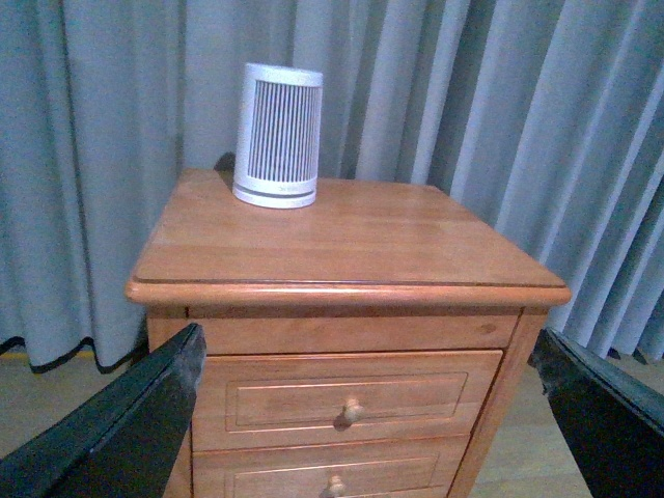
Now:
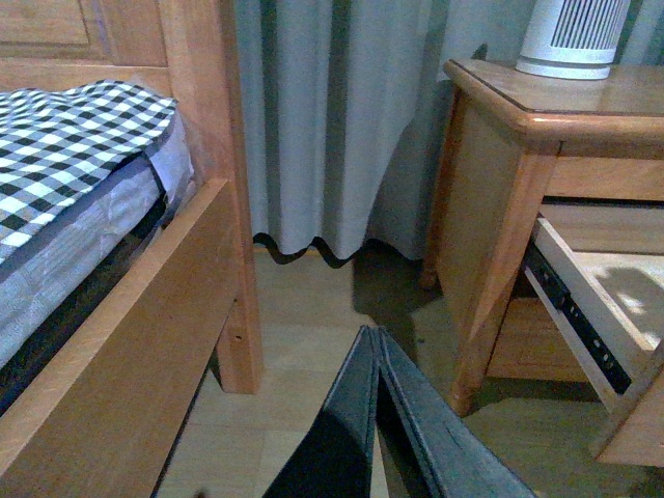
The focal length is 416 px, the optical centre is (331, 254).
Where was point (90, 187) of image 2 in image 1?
out of view
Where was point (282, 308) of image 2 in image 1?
hidden
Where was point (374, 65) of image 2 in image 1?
hidden
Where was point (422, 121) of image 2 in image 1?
hidden
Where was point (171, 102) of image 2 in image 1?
out of view
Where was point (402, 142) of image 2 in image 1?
hidden
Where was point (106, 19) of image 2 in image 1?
out of view
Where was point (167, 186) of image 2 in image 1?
out of view
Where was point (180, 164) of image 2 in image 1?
out of view
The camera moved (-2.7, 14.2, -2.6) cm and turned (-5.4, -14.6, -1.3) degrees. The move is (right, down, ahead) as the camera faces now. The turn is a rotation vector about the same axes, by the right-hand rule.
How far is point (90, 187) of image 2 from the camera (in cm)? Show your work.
Same point in image 1: out of view, so can't triangulate
Estimated depth ≈ 27.0 cm
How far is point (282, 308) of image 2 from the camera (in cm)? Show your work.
Same point in image 1: hidden, so can't triangulate
Estimated depth ≈ 88.4 cm
